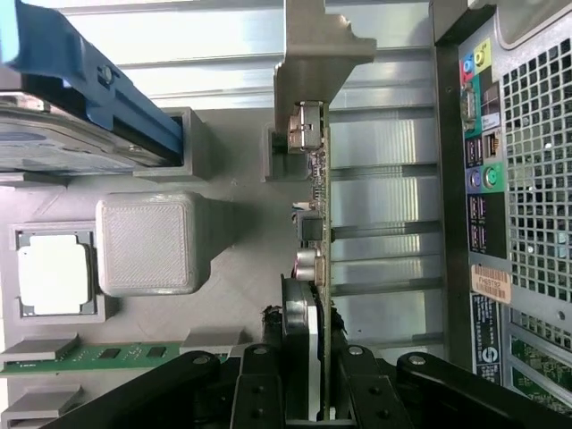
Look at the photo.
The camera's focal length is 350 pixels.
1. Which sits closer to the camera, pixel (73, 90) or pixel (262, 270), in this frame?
pixel (73, 90)
